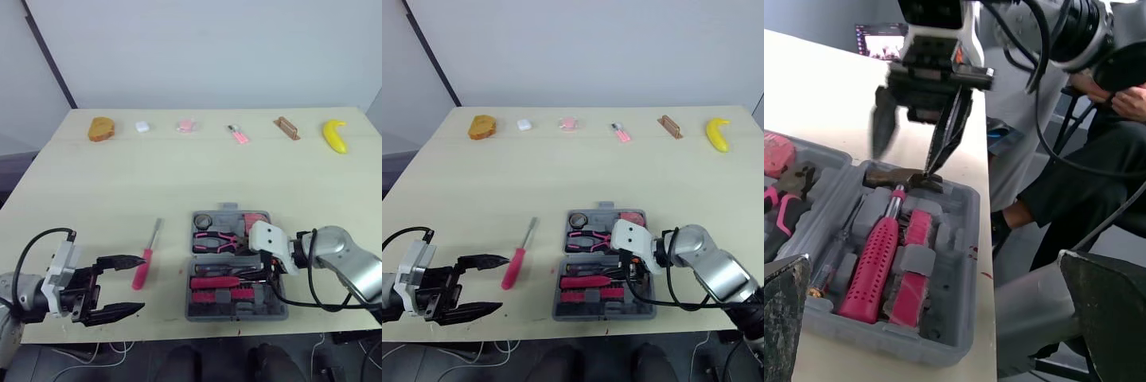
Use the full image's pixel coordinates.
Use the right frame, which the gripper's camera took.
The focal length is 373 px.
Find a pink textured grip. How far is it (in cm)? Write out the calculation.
Location: (874, 266)
Endpoints: (857, 263), (888, 272)
Size in the image = √((888 - 857)² + (272 - 263)²) = 32 px
Actual size ≈ 2.2 cm
Depth = focal length × actual size / size in the image = 373 × 2.2 / 32 = 25.6 cm
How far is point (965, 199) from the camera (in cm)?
34.5
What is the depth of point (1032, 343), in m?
0.42
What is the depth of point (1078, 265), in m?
0.10
